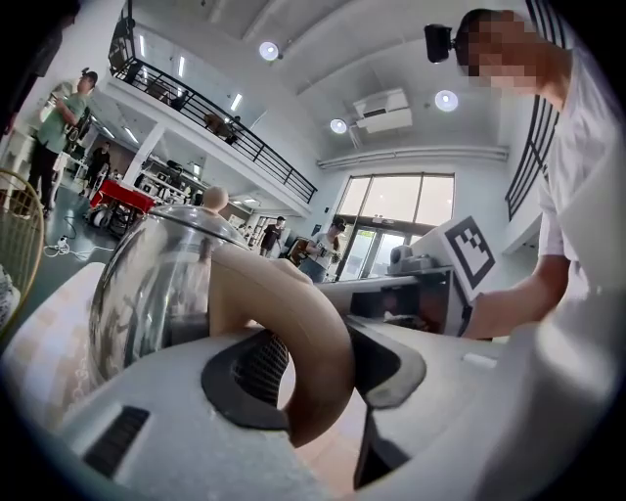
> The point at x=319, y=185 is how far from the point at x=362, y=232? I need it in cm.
298
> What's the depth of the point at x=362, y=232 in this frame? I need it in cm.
444
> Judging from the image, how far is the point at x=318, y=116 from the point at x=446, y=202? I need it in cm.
512
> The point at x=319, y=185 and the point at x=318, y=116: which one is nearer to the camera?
point at x=318, y=116
